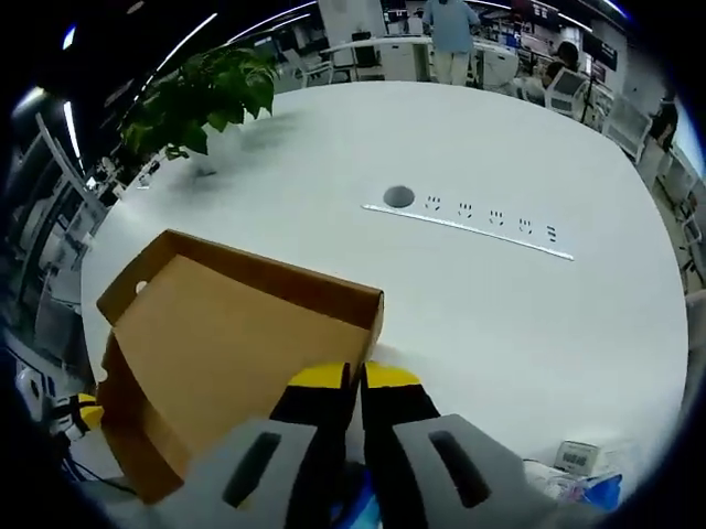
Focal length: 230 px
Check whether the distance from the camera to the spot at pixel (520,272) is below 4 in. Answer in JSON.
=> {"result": false}
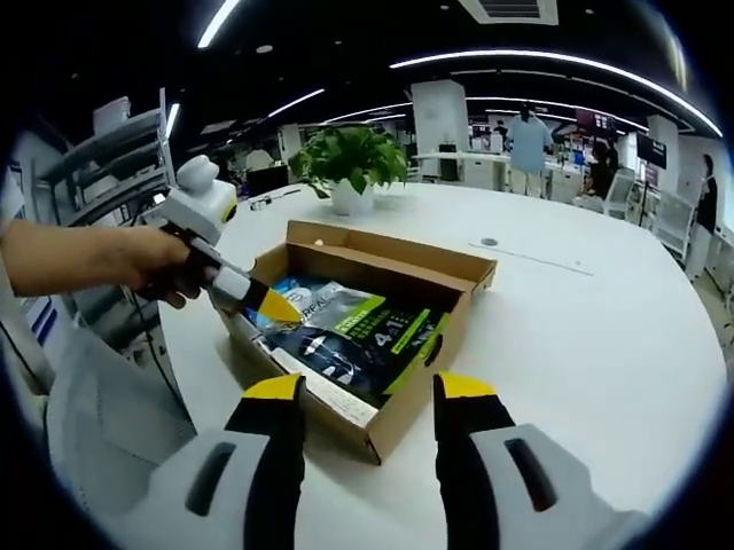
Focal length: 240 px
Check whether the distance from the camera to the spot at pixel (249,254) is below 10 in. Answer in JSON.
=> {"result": false}
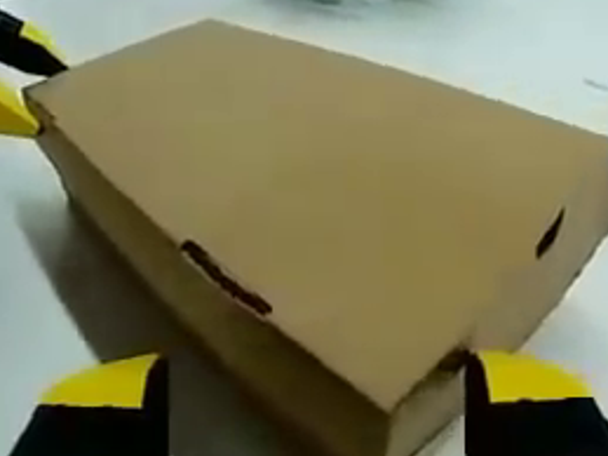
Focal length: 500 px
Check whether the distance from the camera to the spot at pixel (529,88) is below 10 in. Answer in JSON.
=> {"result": false}
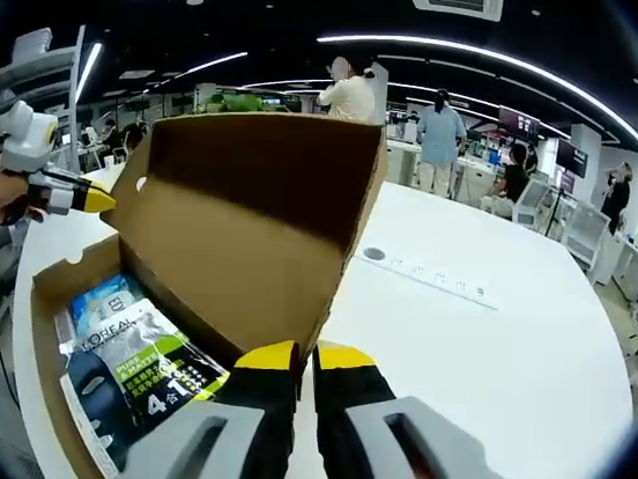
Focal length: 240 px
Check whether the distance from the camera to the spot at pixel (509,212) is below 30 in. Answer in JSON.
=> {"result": false}
